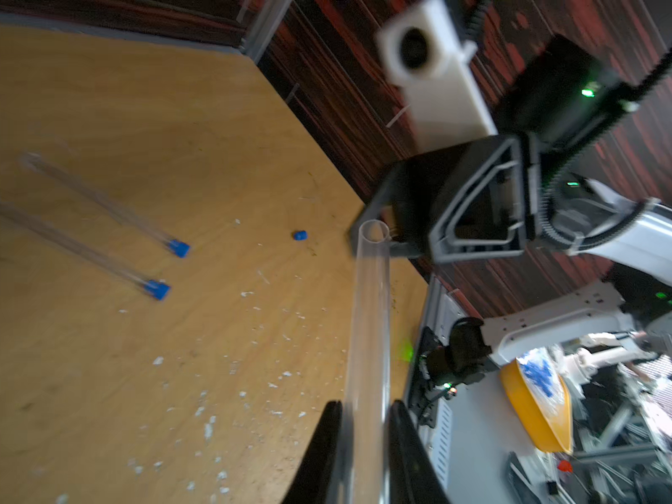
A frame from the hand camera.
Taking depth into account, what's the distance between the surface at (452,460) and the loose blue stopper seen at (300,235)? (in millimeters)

467 mm

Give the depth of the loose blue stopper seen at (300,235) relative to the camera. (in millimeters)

509 mm

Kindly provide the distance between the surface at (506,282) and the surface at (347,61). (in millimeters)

667 mm

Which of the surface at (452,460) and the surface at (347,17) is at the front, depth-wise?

the surface at (452,460)

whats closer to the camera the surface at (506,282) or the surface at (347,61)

the surface at (347,61)

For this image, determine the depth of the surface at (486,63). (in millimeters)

543 mm

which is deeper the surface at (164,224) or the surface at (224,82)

the surface at (224,82)

